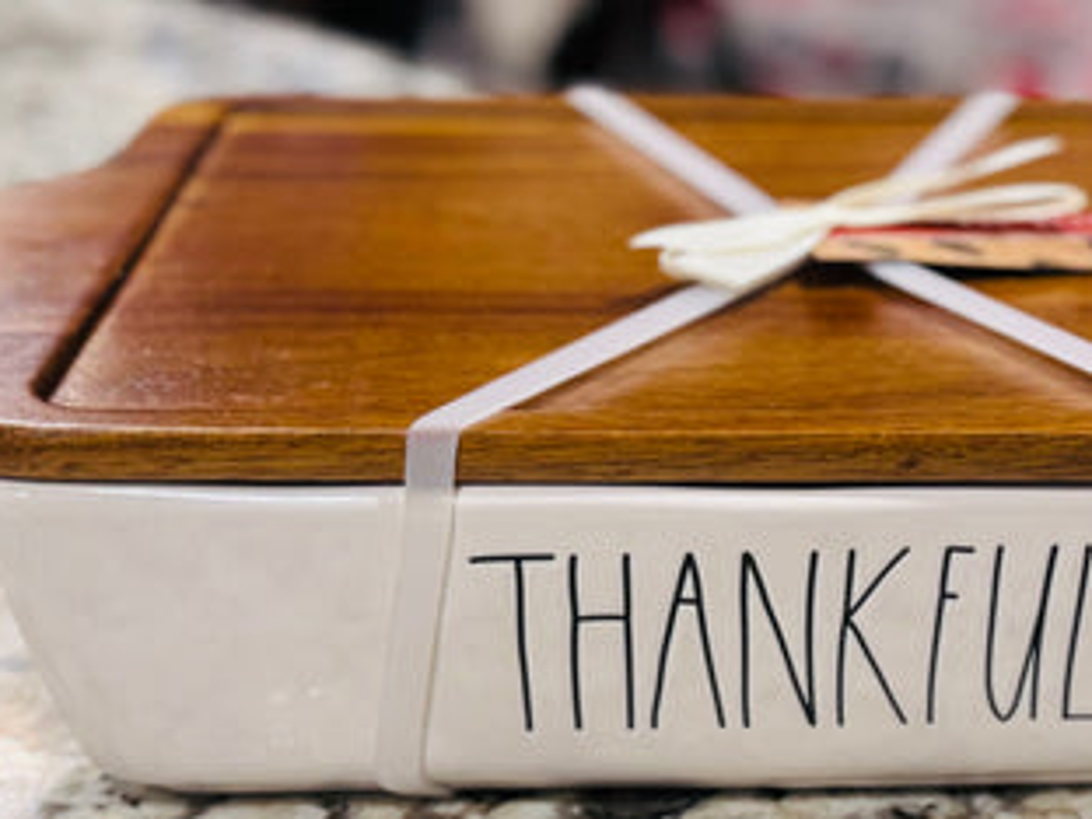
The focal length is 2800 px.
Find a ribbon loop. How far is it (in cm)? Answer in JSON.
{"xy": [859, 208], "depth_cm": 59.7}
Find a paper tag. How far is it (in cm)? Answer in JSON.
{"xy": [992, 243], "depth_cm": 58.3}
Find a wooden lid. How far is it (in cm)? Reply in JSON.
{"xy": [799, 379], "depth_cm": 51.6}
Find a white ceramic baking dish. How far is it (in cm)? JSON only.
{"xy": [761, 463], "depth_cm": 49.0}
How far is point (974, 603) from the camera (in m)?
0.50
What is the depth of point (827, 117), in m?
0.67
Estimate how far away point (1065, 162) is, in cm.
64.4
